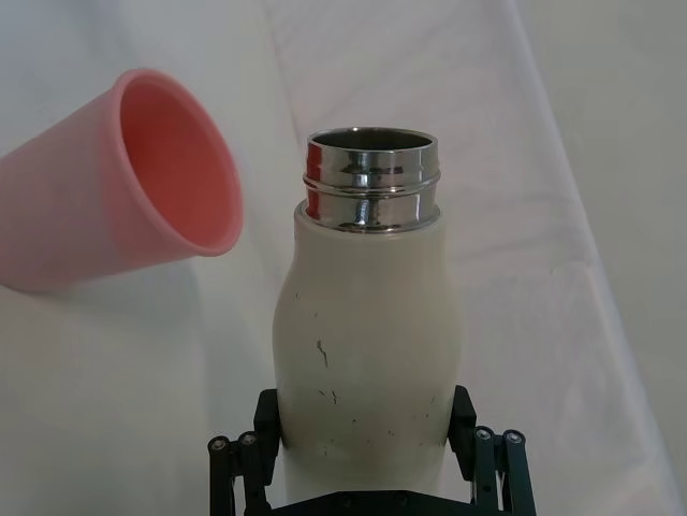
Prompt: Along the viewing direction, how far away is the surface at <59, 160> in cm? Leave out the unit.
Response: 13.2

Prompt: Please report the distance between the lens and the surface at <67, 482>. I need it in cm. Leave out the unit.
Response: 16.2

Prompt: What distance is the surface at <400, 415> from the camera at in cm? Leave out the unit.
Response: 13.4

Prompt: Give the depth of the surface at <173, 199> relative to the camera. I need it in cm. Leave out the unit.
Response: 18.4

Prompt: Depth reading at the surface at <614, 310> in cm? Leave out the unit.
Response: 46.3

Prompt: What distance is the surface at <636, 191> from the camera at in cm? Leave out the unit.
Response: 51.1

Prompt: Looking at this photo, what's the depth of the surface at <516, 233> in cm? Leave out the unit.
Response: 47.7

